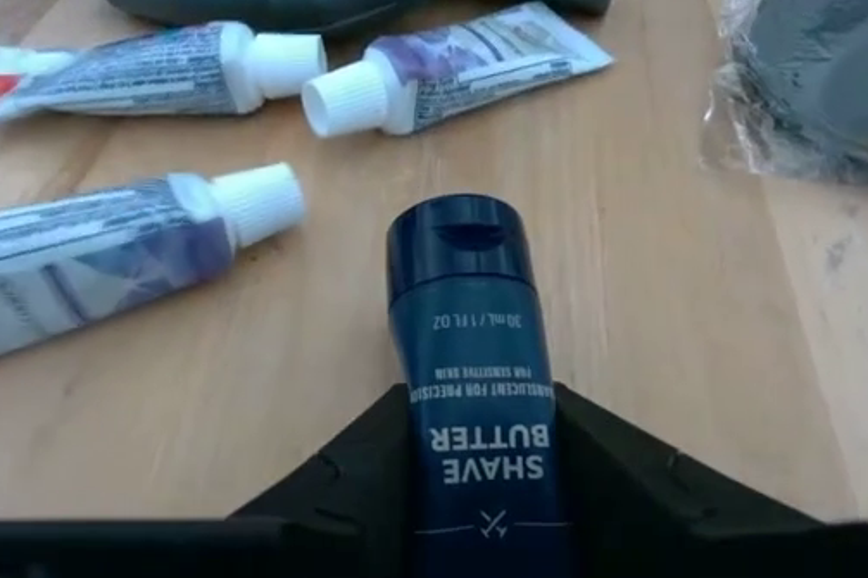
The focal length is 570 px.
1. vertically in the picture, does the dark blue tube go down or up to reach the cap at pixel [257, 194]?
up
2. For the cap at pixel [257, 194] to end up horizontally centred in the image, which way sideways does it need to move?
right
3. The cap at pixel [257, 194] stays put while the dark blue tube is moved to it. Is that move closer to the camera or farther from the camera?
farther
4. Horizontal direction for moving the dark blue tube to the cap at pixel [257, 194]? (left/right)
left
